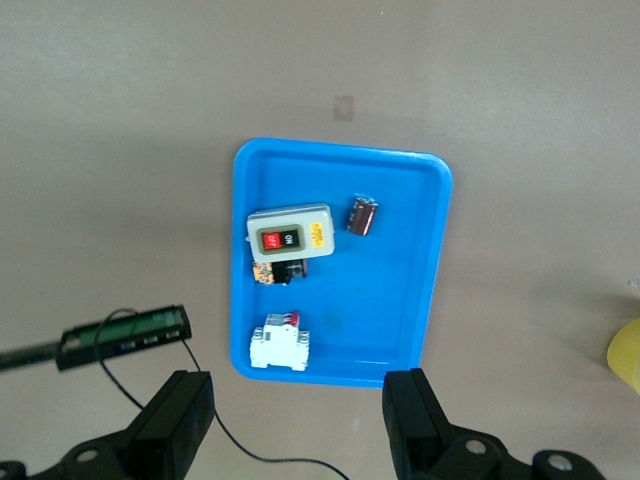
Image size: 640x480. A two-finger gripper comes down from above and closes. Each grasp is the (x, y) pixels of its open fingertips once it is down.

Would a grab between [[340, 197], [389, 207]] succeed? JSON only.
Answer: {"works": true}

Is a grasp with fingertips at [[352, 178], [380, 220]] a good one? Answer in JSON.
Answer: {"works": false, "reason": "slips"}

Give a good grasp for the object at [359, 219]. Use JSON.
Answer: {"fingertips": [[342, 209], [379, 220]]}

